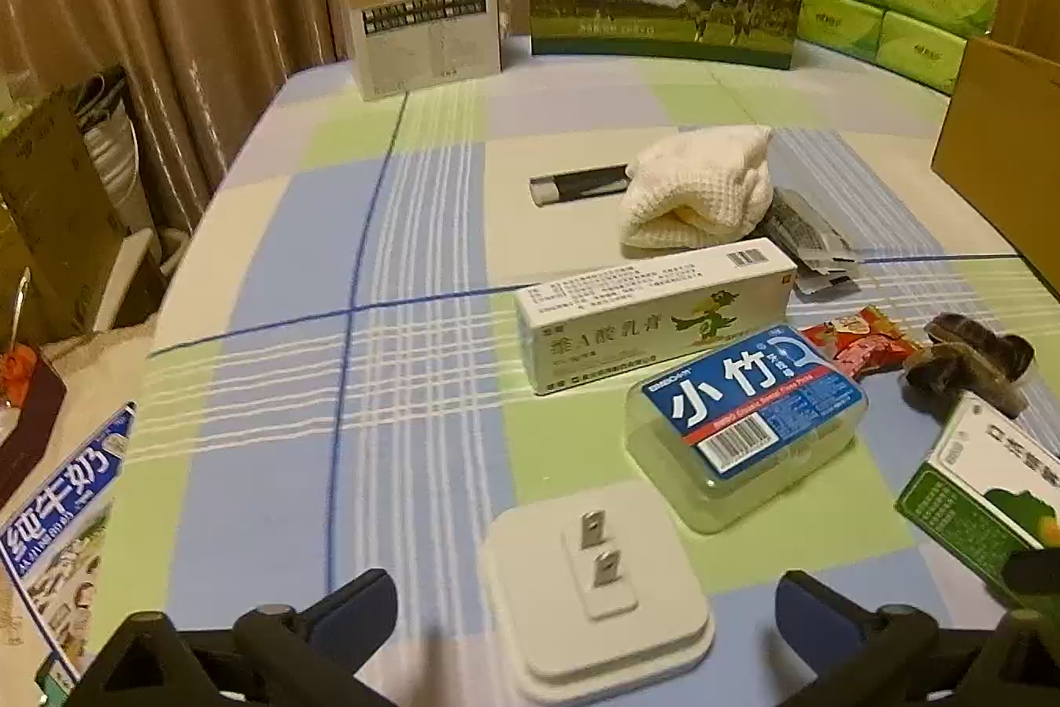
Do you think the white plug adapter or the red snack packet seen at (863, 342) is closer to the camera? The white plug adapter
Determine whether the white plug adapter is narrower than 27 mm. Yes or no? No
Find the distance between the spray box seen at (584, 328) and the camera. 232 mm
